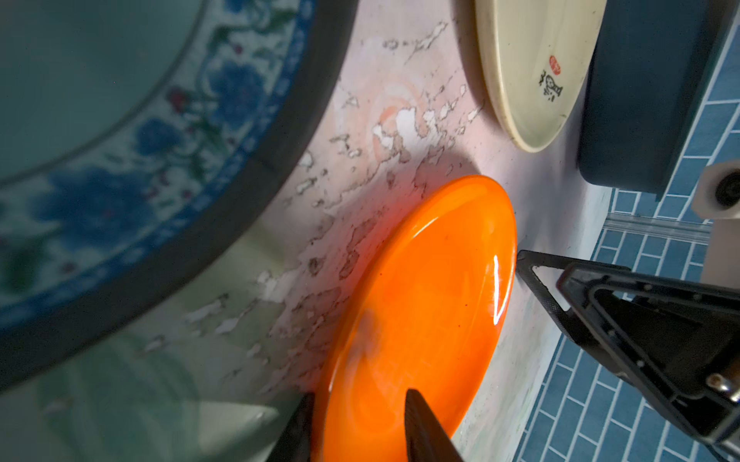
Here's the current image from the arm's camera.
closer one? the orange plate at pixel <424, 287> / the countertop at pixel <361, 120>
the countertop
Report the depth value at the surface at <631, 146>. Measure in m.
0.24 metres
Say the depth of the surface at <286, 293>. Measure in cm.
8 centimetres
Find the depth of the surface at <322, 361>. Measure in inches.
4 inches
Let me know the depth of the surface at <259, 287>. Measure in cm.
7 centimetres
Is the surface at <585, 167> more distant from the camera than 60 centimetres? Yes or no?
no
